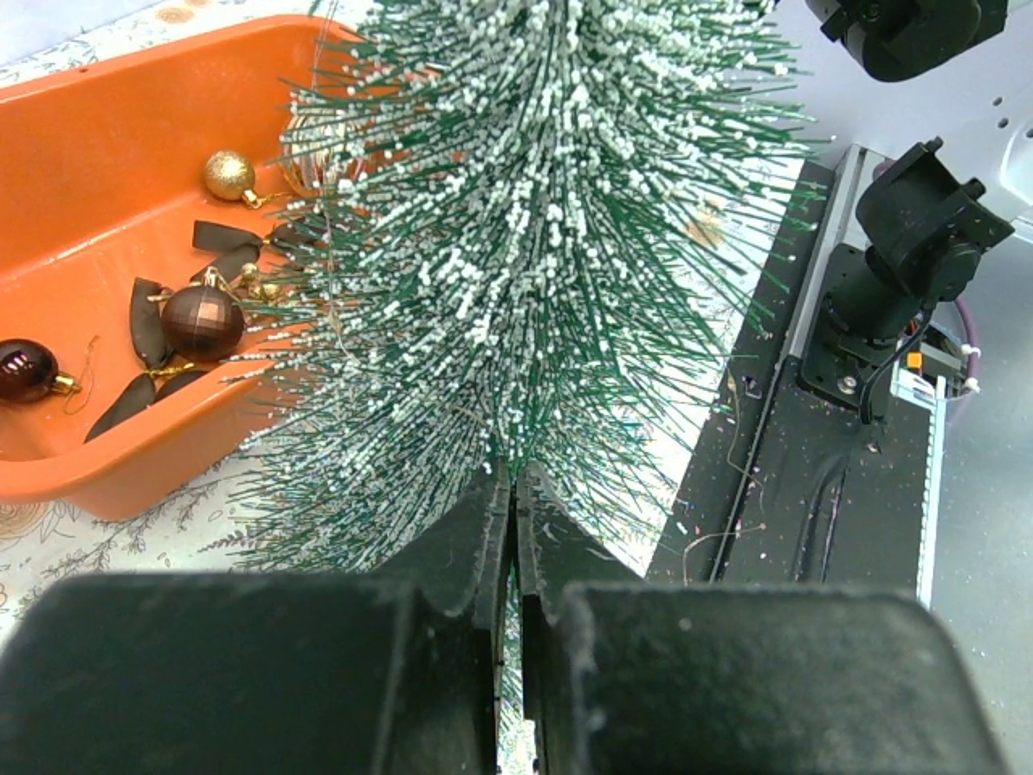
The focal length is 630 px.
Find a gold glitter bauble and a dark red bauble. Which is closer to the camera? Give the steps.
Gold glitter bauble: at (228, 170), depth ~ 48.2 cm
Dark red bauble: at (202, 318), depth ~ 38.7 cm
Comparison: 38.7 < 48.2
Answer: dark red bauble
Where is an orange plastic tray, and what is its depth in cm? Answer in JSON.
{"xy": [108, 141], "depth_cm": 43.5}
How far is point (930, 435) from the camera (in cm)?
48.3
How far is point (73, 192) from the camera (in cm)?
43.3
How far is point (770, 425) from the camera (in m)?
0.466
